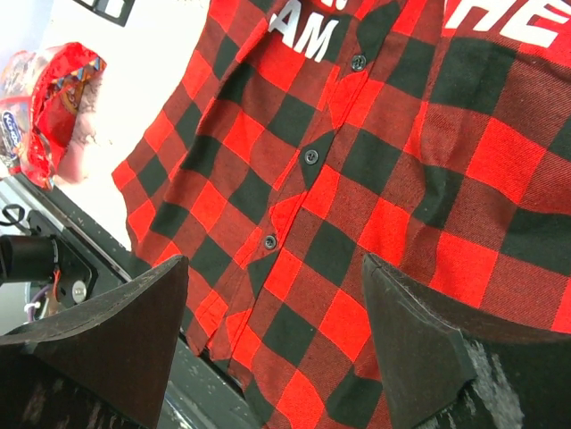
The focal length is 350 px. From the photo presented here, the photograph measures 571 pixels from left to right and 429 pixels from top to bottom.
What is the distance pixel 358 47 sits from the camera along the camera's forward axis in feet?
0.906

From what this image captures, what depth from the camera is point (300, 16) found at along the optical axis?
1.037 feet

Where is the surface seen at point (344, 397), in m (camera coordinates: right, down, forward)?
(0.042, 0.134, 0.258)

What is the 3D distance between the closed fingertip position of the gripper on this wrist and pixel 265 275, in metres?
0.162

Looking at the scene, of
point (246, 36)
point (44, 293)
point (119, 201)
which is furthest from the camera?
point (44, 293)

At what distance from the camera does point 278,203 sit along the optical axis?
0.301m

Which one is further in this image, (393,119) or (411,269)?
(393,119)

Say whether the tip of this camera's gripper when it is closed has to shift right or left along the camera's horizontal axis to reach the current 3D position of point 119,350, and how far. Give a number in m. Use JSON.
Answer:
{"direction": "left", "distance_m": 0.037}

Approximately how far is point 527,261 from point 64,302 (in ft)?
1.709

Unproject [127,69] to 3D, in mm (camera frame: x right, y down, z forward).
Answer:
(-210, -191, 452)

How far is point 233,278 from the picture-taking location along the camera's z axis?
1.069 ft

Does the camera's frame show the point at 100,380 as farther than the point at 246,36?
No

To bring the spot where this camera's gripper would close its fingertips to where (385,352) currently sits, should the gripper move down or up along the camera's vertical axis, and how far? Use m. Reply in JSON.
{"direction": "down", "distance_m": 0.025}

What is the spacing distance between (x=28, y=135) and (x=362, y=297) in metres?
0.449

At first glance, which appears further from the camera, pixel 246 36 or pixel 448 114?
pixel 246 36

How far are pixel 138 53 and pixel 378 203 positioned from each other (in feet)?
1.216

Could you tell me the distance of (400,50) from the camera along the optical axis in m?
0.263

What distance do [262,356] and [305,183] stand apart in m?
0.152

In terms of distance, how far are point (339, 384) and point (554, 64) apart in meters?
0.240

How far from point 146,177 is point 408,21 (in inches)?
12.26

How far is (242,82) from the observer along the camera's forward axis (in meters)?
0.335

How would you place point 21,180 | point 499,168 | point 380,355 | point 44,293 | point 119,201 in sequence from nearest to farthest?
point 380,355 → point 499,168 → point 119,201 → point 44,293 → point 21,180

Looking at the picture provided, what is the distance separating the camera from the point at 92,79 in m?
0.491

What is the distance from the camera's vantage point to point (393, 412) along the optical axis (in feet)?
0.354

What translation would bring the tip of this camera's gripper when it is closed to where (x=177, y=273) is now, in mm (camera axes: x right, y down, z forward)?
(-36, 2, -14)

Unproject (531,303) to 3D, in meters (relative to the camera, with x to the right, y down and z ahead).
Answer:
(0.150, 0.054, 0.213)

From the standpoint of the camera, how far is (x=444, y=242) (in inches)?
9.22
